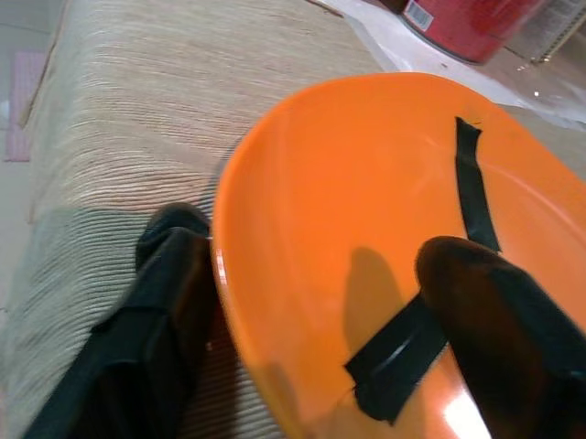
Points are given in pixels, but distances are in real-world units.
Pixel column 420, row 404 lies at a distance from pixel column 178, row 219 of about 3 inches.
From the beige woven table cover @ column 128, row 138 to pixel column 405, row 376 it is 5 inches.
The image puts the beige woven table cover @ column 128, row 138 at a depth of 5 inches.
